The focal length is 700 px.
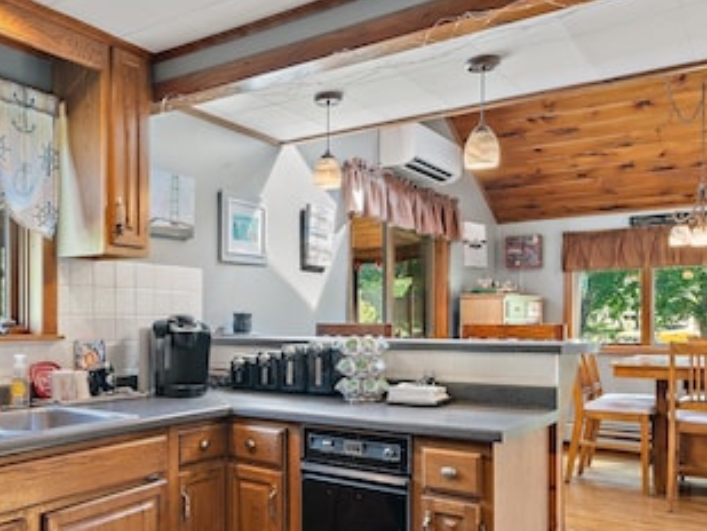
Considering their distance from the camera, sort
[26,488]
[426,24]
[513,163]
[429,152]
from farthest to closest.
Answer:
[513,163] > [429,152] > [426,24] > [26,488]

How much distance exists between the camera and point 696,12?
119 inches

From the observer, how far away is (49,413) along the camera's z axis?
226 centimetres

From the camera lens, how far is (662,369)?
16.4ft

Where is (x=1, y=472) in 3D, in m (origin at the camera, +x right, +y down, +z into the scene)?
(-0.88, 0.52, 1.59)

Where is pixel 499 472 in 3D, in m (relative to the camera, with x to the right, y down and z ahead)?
(0.39, 0.58, 2.01)

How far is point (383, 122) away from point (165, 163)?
134cm

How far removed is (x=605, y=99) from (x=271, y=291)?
338 cm

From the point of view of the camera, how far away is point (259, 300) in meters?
4.00

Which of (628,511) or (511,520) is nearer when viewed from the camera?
(511,520)

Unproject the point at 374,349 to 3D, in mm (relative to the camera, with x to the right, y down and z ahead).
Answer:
(61, 313, 2621)

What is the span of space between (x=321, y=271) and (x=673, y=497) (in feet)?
8.41

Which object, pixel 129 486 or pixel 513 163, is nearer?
pixel 129 486

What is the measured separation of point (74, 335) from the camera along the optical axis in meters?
2.66

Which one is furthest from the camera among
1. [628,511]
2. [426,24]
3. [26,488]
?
[628,511]

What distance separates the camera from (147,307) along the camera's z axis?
10.0ft

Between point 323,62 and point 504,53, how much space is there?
0.98 m

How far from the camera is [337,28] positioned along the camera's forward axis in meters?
2.54

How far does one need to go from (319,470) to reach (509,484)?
56cm

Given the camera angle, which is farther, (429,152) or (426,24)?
(429,152)

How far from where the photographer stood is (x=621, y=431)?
6660 millimetres

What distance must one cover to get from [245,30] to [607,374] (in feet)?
17.3

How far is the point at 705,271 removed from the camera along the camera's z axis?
689 centimetres
